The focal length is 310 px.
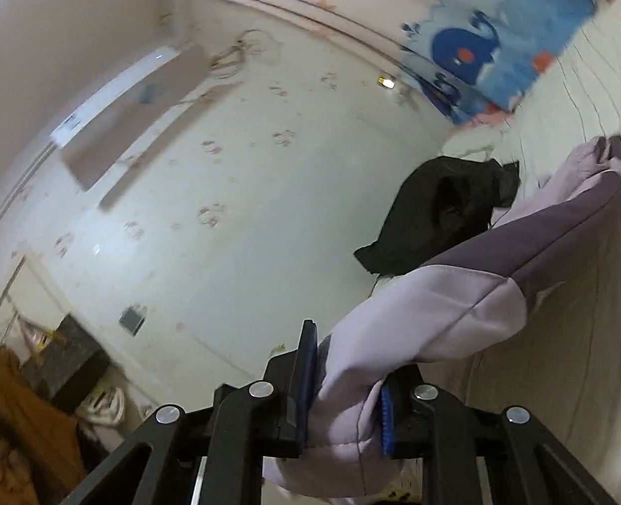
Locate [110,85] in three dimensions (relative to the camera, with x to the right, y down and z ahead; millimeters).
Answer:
(-1073, -864, 1197)

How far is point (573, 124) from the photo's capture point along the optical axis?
1.587ft

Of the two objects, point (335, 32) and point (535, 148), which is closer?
point (535, 148)

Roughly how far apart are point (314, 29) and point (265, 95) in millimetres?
522

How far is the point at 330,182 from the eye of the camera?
4.588ft

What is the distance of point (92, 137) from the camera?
44.30 inches

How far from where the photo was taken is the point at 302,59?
141.5cm

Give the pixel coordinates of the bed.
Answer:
[614,353]

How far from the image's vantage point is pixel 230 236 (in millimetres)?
1272

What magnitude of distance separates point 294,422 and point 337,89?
1.680 metres

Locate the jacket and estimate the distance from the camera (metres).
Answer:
[443,313], 0.090 metres

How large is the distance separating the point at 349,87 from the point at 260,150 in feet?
1.828

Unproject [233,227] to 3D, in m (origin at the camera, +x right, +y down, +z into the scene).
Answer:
(-0.328, -0.105, 1.286)

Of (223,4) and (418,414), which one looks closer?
(418,414)

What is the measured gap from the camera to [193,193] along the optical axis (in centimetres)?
132.5

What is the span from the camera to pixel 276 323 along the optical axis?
116.0 centimetres

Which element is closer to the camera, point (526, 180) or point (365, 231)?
point (526, 180)

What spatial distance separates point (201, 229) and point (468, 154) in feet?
3.604

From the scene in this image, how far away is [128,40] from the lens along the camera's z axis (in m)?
1.321
